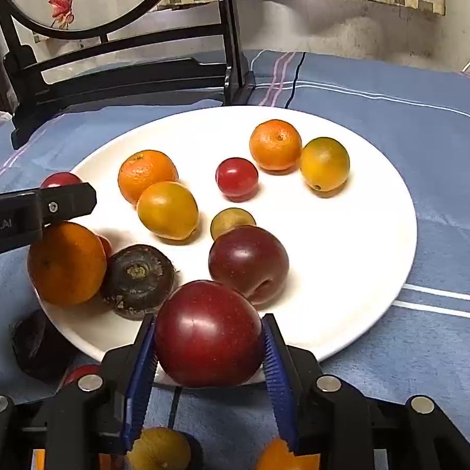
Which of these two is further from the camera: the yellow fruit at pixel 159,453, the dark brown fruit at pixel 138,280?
The dark brown fruit.
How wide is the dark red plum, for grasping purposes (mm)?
36 mm.
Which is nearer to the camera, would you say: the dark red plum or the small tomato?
The dark red plum.
